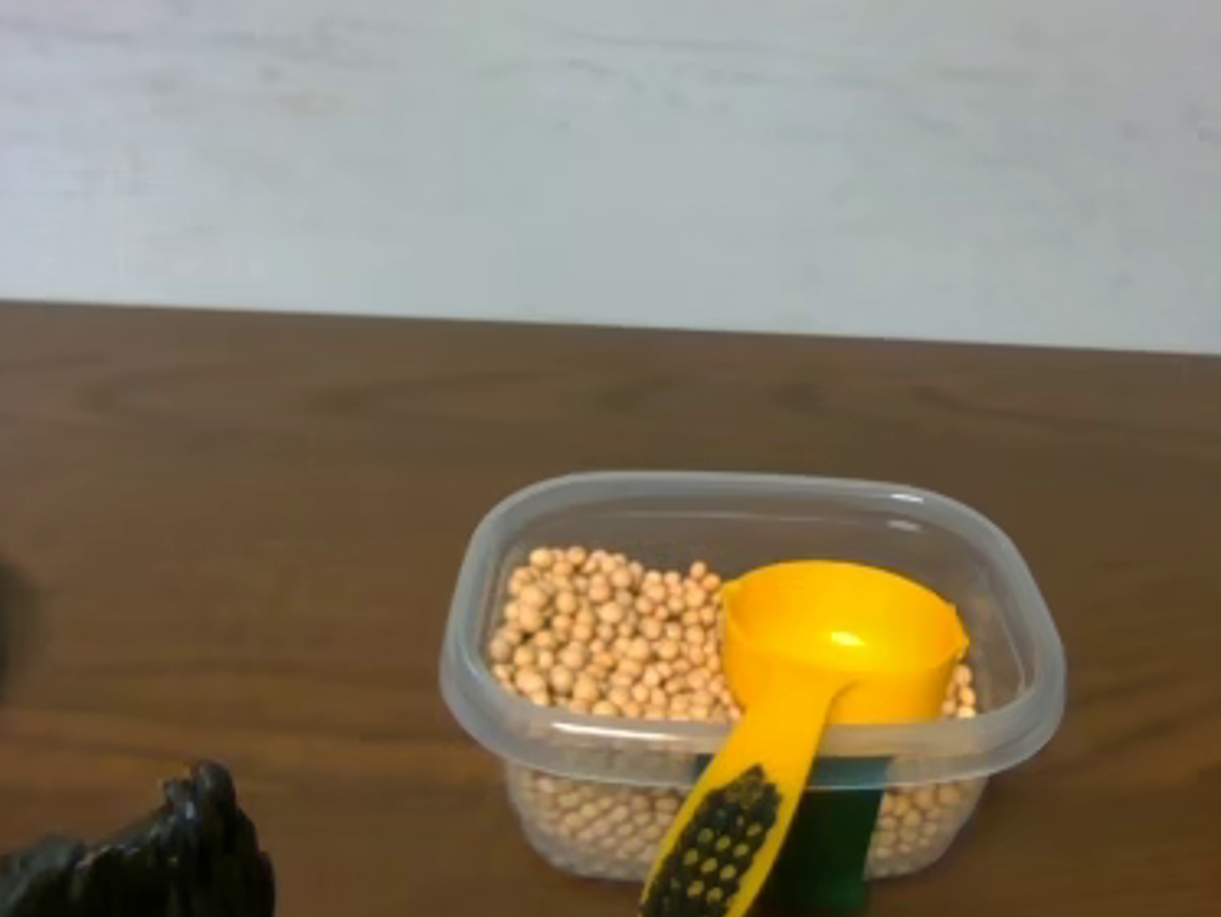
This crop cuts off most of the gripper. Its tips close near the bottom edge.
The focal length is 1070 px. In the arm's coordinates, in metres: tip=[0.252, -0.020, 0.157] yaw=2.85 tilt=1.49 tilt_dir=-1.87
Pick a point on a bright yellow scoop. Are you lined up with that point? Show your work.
Bright yellow scoop: at (797, 715)
Where the gripper would land if lowered vertically: below the image
Error right in the image ≈ 0.012 m
Error up in the image ≈ 0.124 m
Image right, in the arm's axes = (cos(yaw), sin(yaw)) = (cos(2.85), sin(2.85)) = (-0.958, 0.287)
Image up, in the arm's axes = (-sin(yaw), cos(yaw)) = (-0.287, -0.958)
Move = error right × image right + error up × image up = 0.012 × (-0.958, 0.287) + 0.124 × (-0.287, -0.958) = (-0.047, -0.115) m
New position = tip + move = (0.252, -0.020) + (-0.047, -0.115) = (0.205, -0.135) m
Length of the move = √((-0.047)² + (-0.115)²) = 0.124 m
Lined up (within 0.02 m)? 0.124 ≥ 0.02, so no
